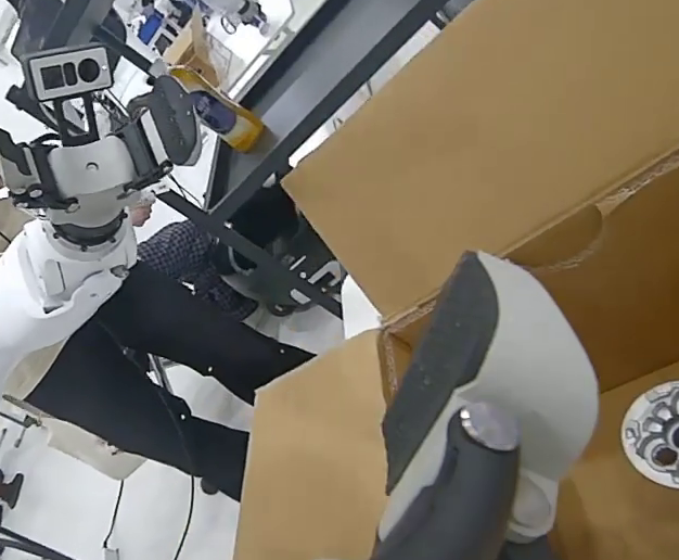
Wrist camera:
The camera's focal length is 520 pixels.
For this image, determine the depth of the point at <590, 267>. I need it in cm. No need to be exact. 33 cm
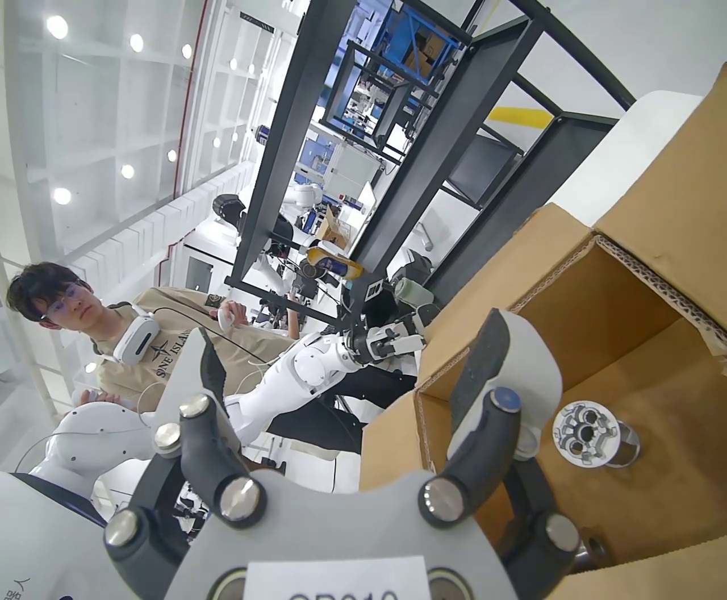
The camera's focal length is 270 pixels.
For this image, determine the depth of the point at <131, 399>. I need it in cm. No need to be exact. 76 cm
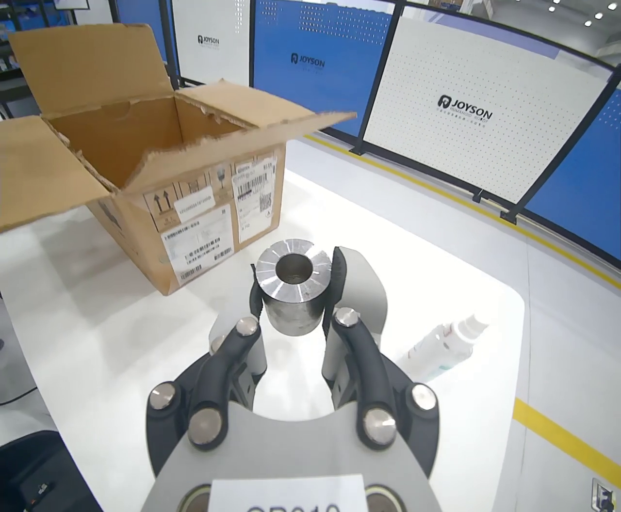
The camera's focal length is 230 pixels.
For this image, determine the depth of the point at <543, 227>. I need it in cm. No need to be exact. 183 cm
